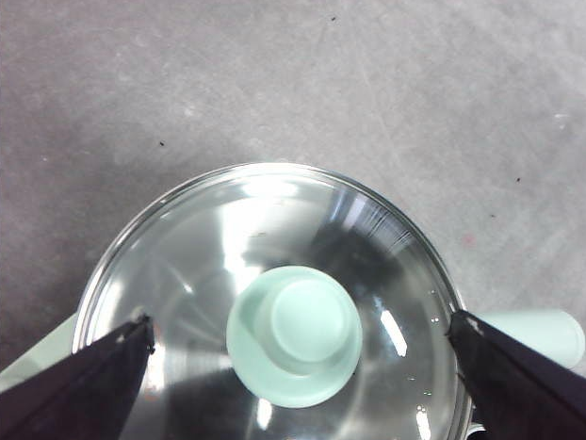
Query: Looking at this photo, is the spot at (x=108, y=124) or the mint-green knob at (x=296, y=332) farther from where the picture was taken? Tell me briefly.
Result: I think the spot at (x=108, y=124).
Query: What is the Euclidean distance between the mint-green knob at (x=296, y=332) and the spot at (x=441, y=77)? Tell me briefly.
Result: I get 38.4 centimetres.
Query: i need the depth for the spot at (x=140, y=414)
Tell me briefly.
Result: The spot at (x=140, y=414) sits about 15.6 centimetres away.
Query: Which one is less deep in the scene, the spot at (x=199, y=136) or the spot at (x=441, y=77)? Tell me briefly.
Result: The spot at (x=199, y=136), I think.
